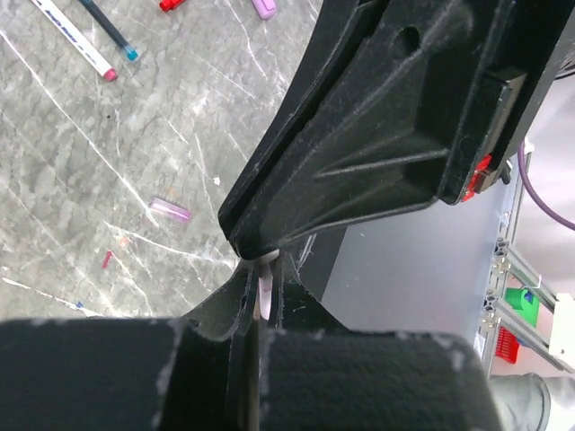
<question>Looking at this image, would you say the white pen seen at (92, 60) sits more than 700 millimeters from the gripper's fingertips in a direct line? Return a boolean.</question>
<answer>false</answer>
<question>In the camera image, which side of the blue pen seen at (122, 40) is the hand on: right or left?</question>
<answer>right</answer>
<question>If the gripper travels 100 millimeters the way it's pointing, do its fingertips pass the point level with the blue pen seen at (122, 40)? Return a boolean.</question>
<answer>false</answer>
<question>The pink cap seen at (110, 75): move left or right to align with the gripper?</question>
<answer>right</answer>
